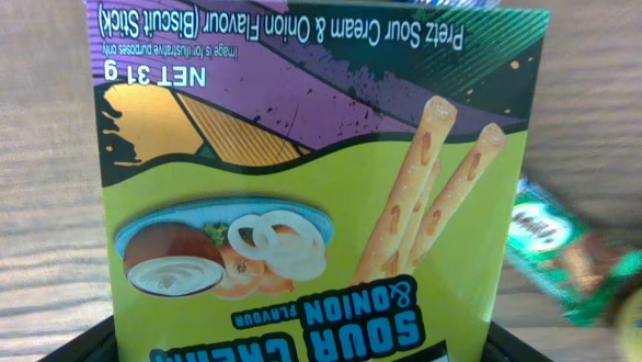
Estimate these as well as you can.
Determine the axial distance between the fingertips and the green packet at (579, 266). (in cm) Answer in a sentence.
The fingertips would draw even with the green packet at (579, 266) after a forward move of 4.1cm.
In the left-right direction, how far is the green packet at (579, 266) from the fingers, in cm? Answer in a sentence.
With respect to the gripper tips, the lateral displacement of the green packet at (579, 266) is 11.2cm right.
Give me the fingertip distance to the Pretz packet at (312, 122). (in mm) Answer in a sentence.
The distance separating the Pretz packet at (312, 122) from the fingertips is 57mm.
